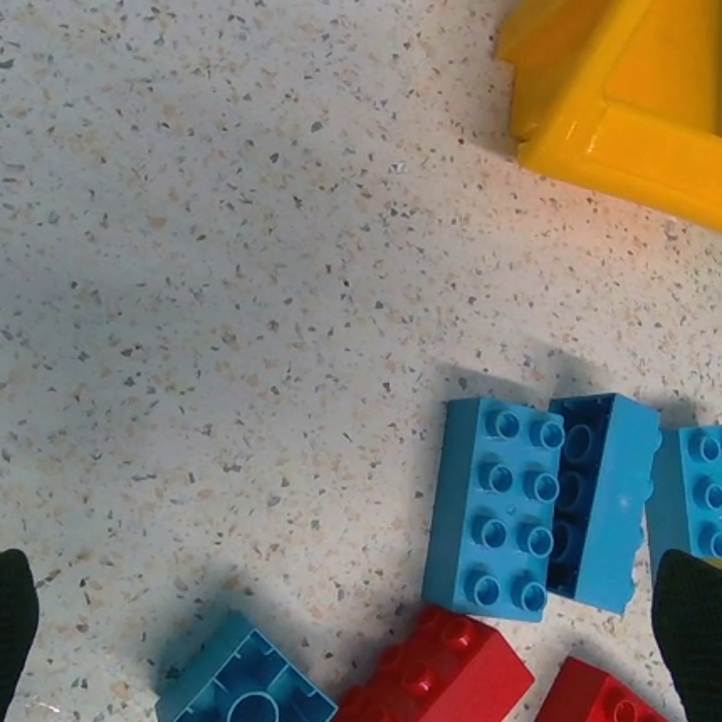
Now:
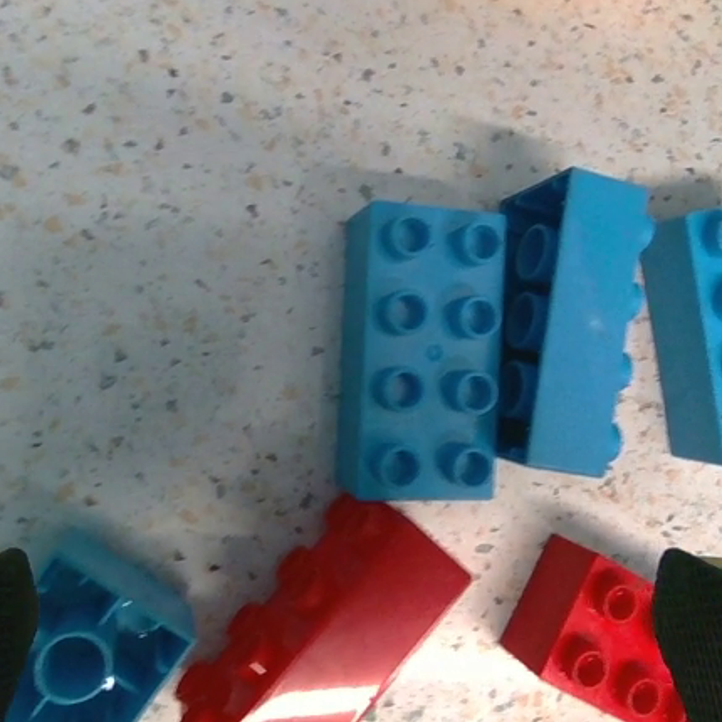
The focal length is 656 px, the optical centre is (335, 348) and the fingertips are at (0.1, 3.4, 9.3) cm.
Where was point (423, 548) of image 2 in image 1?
[505, 654]
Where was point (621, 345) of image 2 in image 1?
[639, 519]
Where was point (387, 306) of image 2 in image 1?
[488, 472]
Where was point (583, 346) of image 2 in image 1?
[615, 517]
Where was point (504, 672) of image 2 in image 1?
out of view
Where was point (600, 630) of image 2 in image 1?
out of view
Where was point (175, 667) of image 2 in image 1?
out of view
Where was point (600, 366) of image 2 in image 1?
[625, 533]
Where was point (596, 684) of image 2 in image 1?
out of view
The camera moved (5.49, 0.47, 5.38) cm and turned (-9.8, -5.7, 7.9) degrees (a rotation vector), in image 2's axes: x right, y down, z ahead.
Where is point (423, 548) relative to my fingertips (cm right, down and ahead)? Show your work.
Match in image 1: (505, 654)
Lens distortion: small
Corrected for the turn = (505, 654) rotated by (9.8, 5.7, -7.9) degrees = (597, 505)
Disparity in x = 597 - 423 = 174 px
Pixels from centre = 597 - 335 = 262 px
Depth = (focal length * move right - pixels from centre * move ahead) / disparity = (656 * 5.49 - 262 * 5.38) / 174 = (3601.44 - 1409.56) / 174 = 2191.88 / 174 = 12.6 cm
Right of the camera = (x - centre x) * depth / focal length = (423 - 335) * 12.6 / 656 = 1.7 cm
Down from the camera = (y - centre y) * depth / focal length = (548 - 348) * 12.6 / 656 = 3.8 cm
Offset = (right, down, depth) - fingertips = (1.7, 3.8, 12.6) - (0.1, 3.4, 9.3) = (1.6, 0.4, 3.3) cm
Between the fingers? no
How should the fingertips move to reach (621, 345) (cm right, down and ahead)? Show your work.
Match in image 1: (639, 519)
Lens distortion: small
Corrected for the turn = (639, 519) rotated by (9.8, 5.7, -7.9) degrees = (727, 361)
Disparity in x = 727 - 621 = 106 px
Pixels from centre = 727 - 335 = 392 px
Depth = (focal length * move right - pixels from centre * move ahead) / disparity = (656 * 5.49 - 392 * 5.38) / 106 = (3601.44 - 2108.96) / 106 = 1492.48 / 106 = 14.1 cm
Right of the camera = (x - centre x) * depth / focal length = (621 - 335) * 14.1 / 656 = 6.1 cm
Down from the camera = (y - centre y) * depth / focal length = (345 - 348) * 14.1 / 656 = -0.1 cm
Offset = (right, down, depth) - fingertips = (6.1, -0.1, 14.1) - (0.1, 3.4, 9.3) = (6.0, -3.5, 4.8) cm
Between the fingers? no
